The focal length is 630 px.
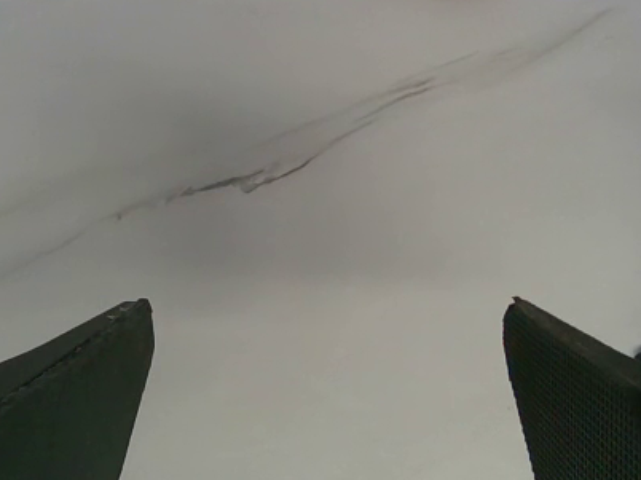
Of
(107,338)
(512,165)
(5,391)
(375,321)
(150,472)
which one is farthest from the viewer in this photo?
(512,165)

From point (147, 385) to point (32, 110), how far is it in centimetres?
11.1

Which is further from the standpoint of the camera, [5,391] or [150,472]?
[150,472]

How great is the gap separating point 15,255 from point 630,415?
20.9 cm

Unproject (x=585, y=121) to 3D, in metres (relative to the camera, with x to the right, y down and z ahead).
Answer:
(0.121, -0.054, 0.281)

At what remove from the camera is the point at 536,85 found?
0.913ft

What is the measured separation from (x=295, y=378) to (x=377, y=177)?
0.286 feet

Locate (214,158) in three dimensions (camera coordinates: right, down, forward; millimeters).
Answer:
(-42, -32, 245)

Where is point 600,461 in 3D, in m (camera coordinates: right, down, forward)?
(0.043, 0.034, 0.096)

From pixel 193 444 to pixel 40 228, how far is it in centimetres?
9.7

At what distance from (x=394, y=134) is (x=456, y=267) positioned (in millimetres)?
61

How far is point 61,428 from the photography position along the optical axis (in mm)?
104

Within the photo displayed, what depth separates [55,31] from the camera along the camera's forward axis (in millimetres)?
239

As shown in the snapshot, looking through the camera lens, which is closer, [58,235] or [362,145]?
[58,235]

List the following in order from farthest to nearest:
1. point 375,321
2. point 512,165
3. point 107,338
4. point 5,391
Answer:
1. point 512,165
2. point 375,321
3. point 107,338
4. point 5,391

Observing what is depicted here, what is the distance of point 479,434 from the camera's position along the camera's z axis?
25.1 cm

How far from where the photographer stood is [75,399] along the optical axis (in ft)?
0.36

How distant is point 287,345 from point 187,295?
43mm

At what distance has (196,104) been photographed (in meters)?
0.25

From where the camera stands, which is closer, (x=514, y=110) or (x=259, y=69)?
(x=259, y=69)

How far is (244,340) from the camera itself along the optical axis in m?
0.24

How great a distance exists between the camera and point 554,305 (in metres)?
0.27

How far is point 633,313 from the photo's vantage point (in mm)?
273
